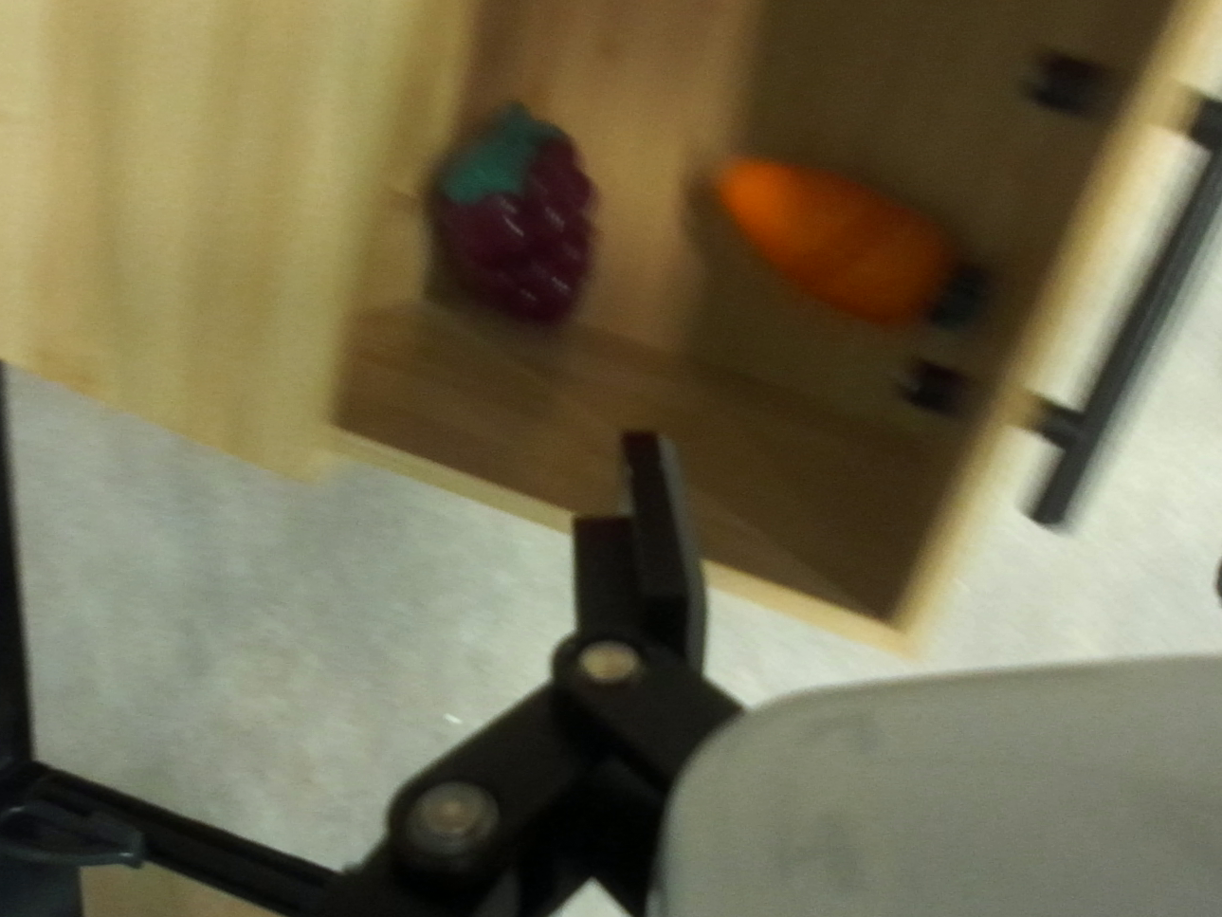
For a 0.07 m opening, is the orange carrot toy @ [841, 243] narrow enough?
Yes
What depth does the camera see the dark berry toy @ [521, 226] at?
Roughly 0.324 m
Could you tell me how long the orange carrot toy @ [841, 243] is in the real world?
Roughly 0.075 m
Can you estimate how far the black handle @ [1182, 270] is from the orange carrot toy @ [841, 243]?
Roughly 0.096 m
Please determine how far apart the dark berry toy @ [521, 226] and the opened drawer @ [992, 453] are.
Roughly 0.176 m
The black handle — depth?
Roughly 0.233 m
